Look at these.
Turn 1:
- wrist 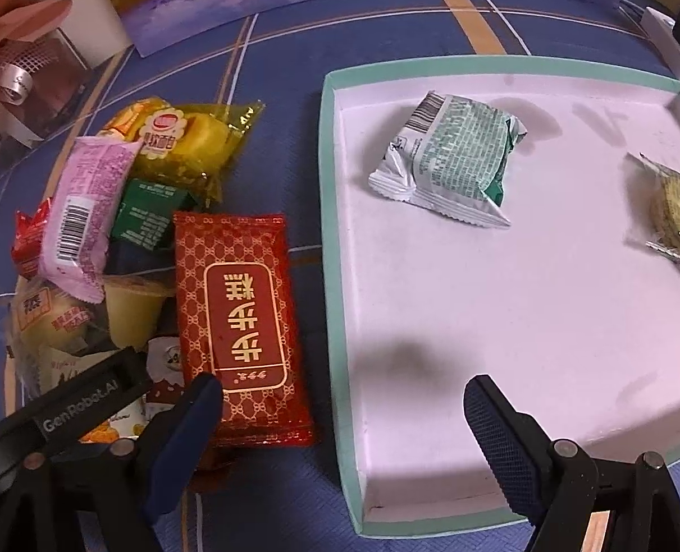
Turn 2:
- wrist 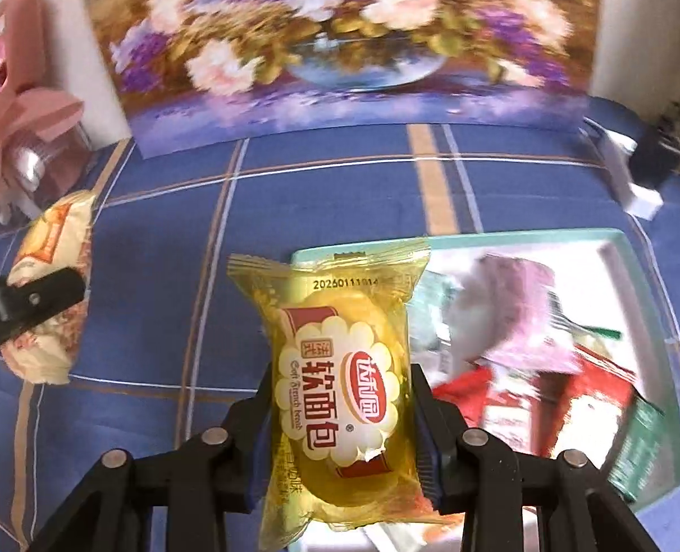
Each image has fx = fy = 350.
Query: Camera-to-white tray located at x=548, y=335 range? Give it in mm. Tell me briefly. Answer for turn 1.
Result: Estimated at 136 mm.
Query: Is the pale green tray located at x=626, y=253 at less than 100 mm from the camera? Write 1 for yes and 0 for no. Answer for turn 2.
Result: 0
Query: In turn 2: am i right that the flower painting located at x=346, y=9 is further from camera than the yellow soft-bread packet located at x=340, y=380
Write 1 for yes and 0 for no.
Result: 1
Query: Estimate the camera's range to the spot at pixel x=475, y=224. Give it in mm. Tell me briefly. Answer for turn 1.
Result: Estimated at 160 mm.
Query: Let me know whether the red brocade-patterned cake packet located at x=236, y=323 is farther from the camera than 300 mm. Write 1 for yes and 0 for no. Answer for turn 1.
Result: 0
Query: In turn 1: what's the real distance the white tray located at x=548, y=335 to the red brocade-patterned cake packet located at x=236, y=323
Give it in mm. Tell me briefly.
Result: Around 142 mm, point to point.
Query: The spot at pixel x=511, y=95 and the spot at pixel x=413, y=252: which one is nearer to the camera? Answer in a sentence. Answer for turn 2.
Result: The spot at pixel x=413, y=252 sits closer.
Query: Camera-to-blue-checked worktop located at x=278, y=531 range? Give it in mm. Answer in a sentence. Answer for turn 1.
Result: The blue-checked worktop located at x=278, y=531 sits about 130 mm away.
